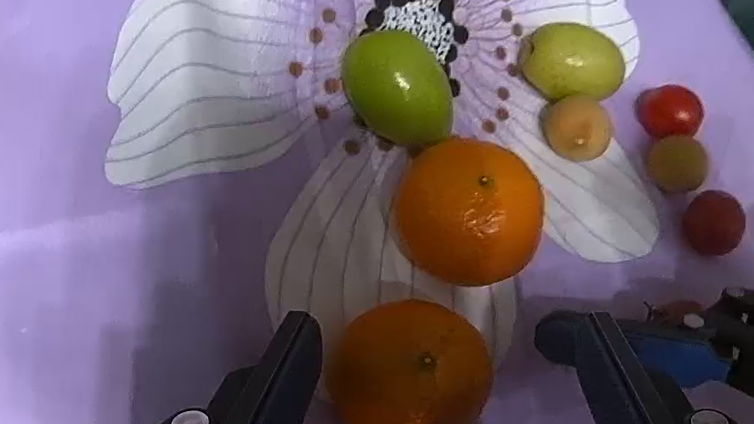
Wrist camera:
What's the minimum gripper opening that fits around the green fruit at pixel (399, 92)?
I'd say 3.4 cm.
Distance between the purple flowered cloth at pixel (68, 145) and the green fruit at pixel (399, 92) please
Straight line: 10.9 cm.
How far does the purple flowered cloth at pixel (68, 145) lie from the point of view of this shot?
That's 12.9 cm.
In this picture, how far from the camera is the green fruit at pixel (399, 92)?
Depth: 16.8 cm.
